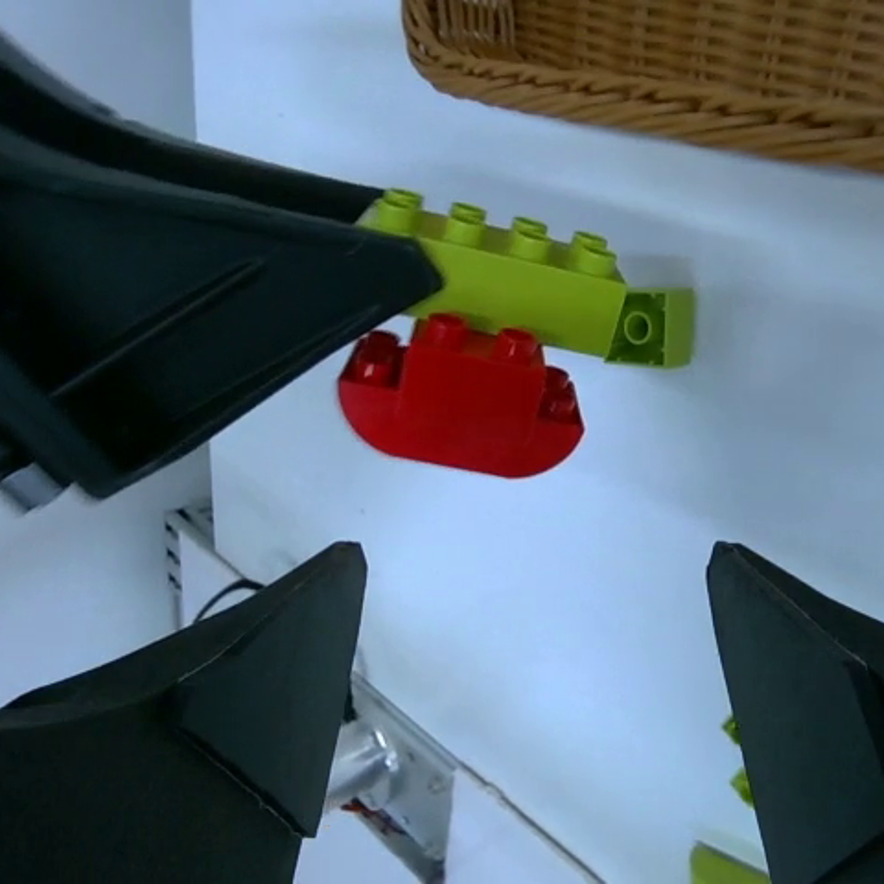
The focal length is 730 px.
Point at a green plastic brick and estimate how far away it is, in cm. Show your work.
Location: (512, 277)
Edges: (478, 328), (500, 229)
Apparent size = √((500 − 478)² + (328 − 229)²) = 101 px
Real size ≈ 2.4 cm
Distance = focal length × real size ÷ apparent size = 730 × 2.4 ÷ 101 = 17.3 cm
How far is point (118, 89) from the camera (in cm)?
57.9
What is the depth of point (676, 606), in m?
0.338
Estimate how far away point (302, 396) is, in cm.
51.9
